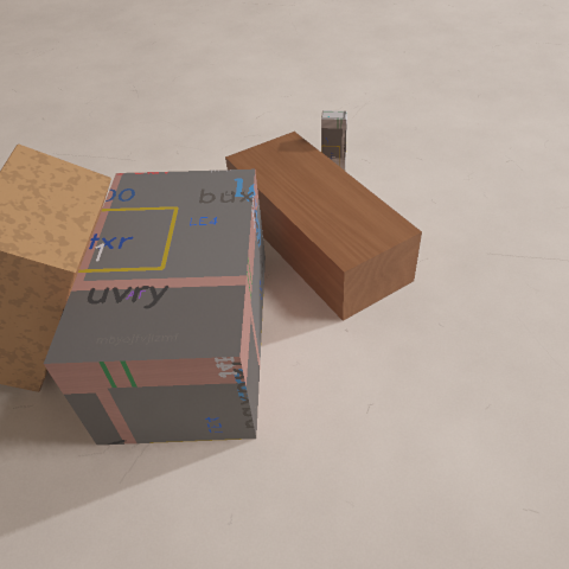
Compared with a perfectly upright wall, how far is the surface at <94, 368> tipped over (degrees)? 1
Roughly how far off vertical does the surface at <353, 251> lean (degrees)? 90
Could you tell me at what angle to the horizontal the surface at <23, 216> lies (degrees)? 29
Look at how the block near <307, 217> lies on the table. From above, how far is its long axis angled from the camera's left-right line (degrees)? 58
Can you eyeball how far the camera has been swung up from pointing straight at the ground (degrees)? 44
